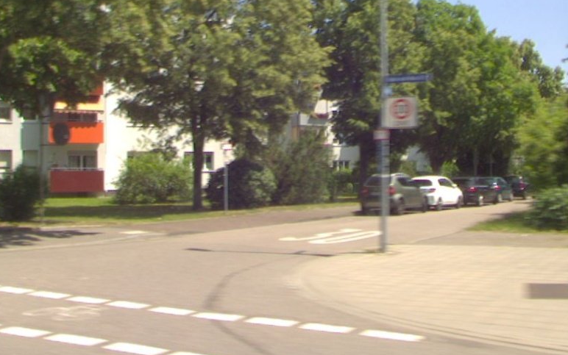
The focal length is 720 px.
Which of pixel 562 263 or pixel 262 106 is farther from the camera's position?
pixel 262 106

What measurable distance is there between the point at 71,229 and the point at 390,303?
12007 mm

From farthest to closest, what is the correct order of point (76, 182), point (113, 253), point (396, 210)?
point (76, 182)
point (396, 210)
point (113, 253)

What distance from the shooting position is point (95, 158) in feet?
139

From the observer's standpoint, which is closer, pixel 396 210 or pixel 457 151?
pixel 396 210

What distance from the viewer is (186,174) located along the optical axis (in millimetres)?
36552

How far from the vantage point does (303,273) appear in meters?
11.7

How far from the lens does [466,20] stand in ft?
154

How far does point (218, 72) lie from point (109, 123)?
65.8ft

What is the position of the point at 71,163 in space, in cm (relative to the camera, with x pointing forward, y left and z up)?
(4159, 1234, 79)

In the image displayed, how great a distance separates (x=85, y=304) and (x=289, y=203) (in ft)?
80.1

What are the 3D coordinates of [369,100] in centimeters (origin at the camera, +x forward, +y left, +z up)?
(3524, -416, 362)

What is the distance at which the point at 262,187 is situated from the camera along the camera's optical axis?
30495 millimetres

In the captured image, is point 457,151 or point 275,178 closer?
point 275,178

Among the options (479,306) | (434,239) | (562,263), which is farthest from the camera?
(434,239)

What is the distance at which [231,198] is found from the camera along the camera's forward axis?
29682mm

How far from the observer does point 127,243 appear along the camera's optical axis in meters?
16.6

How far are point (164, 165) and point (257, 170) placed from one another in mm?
7697

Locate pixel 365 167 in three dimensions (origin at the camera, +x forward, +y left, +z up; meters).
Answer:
(40.83, -4.56, 0.50)

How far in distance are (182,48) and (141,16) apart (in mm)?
9071

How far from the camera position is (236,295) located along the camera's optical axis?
9.43 m

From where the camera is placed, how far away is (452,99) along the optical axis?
3952 centimetres

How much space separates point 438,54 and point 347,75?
5048 mm
